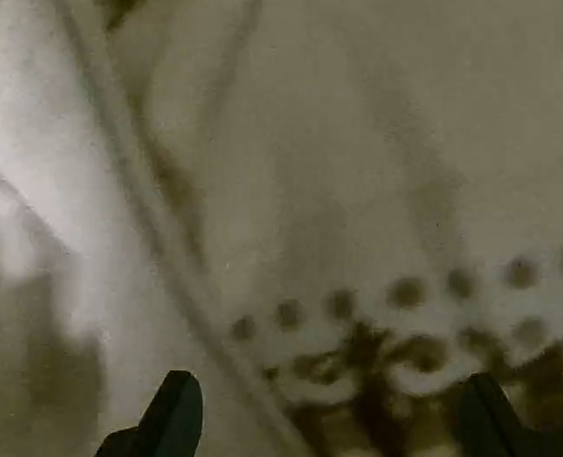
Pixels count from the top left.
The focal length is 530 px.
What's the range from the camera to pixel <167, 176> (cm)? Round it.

15

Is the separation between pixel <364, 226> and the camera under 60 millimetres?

no

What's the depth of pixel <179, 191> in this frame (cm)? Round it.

15

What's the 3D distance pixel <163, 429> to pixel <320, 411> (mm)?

75

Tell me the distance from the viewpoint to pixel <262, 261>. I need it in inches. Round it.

6

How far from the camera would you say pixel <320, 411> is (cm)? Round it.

16

